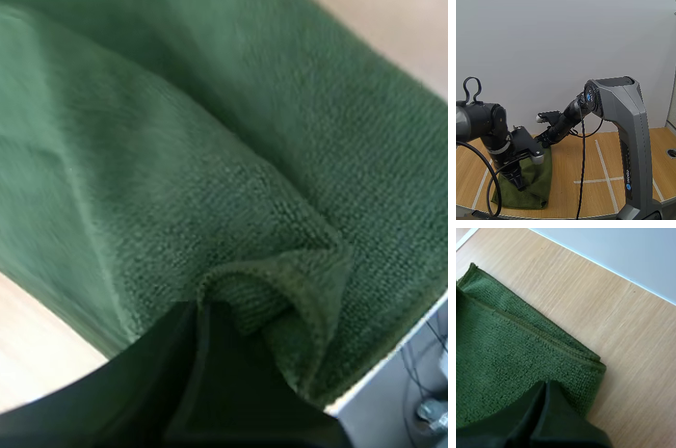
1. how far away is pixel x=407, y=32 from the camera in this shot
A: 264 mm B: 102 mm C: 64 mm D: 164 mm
D
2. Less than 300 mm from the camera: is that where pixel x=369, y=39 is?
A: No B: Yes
B
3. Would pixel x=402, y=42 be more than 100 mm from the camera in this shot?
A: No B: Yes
B
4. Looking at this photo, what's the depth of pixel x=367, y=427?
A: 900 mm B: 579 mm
A
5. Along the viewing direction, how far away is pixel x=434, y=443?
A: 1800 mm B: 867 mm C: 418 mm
B
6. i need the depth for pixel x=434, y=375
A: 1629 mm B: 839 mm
B
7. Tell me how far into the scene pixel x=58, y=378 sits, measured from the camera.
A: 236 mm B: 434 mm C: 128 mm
A
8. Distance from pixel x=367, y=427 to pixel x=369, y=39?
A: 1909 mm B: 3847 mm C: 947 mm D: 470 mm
C
